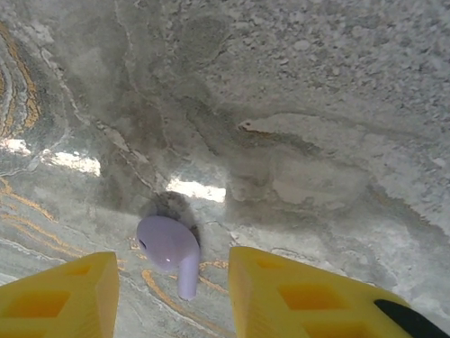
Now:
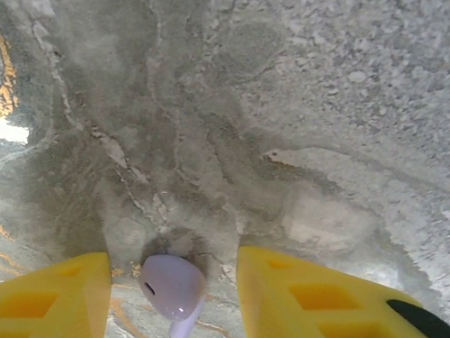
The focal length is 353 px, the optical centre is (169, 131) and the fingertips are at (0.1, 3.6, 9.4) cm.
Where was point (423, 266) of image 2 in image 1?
[432, 219]
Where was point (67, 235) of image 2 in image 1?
[96, 214]
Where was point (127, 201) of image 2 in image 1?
[135, 180]
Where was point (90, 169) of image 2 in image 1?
[102, 156]
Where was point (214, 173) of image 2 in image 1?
[200, 147]
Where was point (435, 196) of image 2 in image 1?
[418, 145]
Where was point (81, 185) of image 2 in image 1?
[98, 170]
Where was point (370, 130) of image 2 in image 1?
[329, 90]
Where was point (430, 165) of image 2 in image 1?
[402, 115]
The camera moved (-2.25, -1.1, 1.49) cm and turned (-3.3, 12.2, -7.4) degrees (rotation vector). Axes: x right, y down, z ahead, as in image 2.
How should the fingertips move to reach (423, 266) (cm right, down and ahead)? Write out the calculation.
Same point in image 1: (432, 219)
Lens distortion: small
Corrected for the turn = (432, 219) rotated by (3.3, -12.2, 7.4) degrees = (317, 213)
Disparity in x = 317 - 423 = -106 px
Pixels from centre = 317 - 169 = 148 px
Depth = (focal length × move right - pixels from centre × move ahead) / disparity = (353 × (-2.25) - 148 × 1.49) / (-106) = (-794.25 - 220.52) / (-106) = -1014.77 / (-106) = 9.6 cm
Right of the camera = (x - centre x) × depth / focal length = (423 - 169) × 9.6 / 353 = 6.9 cm
Down from the camera = (y - centre y) × depth / focal length = (266 - 131) × 9.6 / 353 = 3.7 cm
Offset = (right, down, depth) - fingertips = (6.9, 3.7, 9.6) - (0.1, 3.6, 9.4) = (6.8, 0.1, 0.2) cm
Between the fingers? no
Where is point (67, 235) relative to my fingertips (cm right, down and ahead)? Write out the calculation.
Same point in image 1: (96, 214)
Lens distortion: small
Corrected for the turn = (96, 214) rotated by (3.3, -12.2, 7.4) degrees = (5, 182)
Disparity in x = 5 - 67 = -62 px
Pixels from centre = 5 - 169 = -164 px
Depth = (focal length × move right - pixels from centre × move ahead) / disparity = (353 × (-2.25) - (-164) × 1.49) / (-62) = (-794.25 - (-244.36)) / (-62) = -549.89 / (-62) = 8.9 cm
Right of the camera = (x - centre x) × depth / focal length = (67 - 169) × 8.9 / 353 = -2.6 cm
Down from the camera = (y - centre y) × depth / focal length = (235 - 131) × 8.9 / 353 = 2.6 cm
Offset = (right, down, depth) - fingertips = (-2.6, 2.6, 8.9) - (0.1, 3.6, 9.4) = (-2.7, -1.0, -0.5) cm
Between the fingers? maybe
